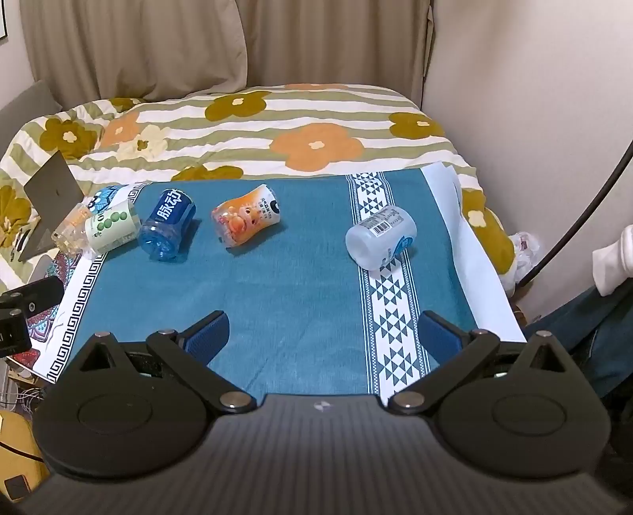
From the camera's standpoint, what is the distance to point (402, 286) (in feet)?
1.19

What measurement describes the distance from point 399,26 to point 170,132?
1.17m

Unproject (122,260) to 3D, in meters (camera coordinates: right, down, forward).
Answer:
(-0.303, 0.022, 0.379)

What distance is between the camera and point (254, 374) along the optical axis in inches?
11.30

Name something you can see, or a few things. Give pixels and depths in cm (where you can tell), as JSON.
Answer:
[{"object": "clear amber-print cup", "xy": [71, 232]}, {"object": "blue cup", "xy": [168, 226], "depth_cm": 35.1}, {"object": "orange cup", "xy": [245, 218], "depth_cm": 36.7}, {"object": "frosted white cup", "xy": [382, 238], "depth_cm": 33.8}]

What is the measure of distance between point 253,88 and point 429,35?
874mm

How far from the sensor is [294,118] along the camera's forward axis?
1005 millimetres

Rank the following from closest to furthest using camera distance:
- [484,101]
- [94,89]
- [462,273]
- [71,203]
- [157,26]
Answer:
1. [462,273]
2. [71,203]
3. [484,101]
4. [157,26]
5. [94,89]

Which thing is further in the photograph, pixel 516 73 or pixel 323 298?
pixel 516 73

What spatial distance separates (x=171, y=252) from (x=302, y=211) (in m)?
0.20

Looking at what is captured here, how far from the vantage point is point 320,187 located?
0.48 meters

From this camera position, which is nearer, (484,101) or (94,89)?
(484,101)

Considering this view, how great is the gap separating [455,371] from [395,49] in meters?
1.59

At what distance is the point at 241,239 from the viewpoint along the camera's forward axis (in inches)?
14.72

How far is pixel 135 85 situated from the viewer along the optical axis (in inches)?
48.48

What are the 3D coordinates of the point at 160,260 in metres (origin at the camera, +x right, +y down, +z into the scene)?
(-0.232, 0.021, 0.382)

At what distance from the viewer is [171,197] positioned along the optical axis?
0.38 meters

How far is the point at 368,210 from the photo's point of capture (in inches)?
17.71
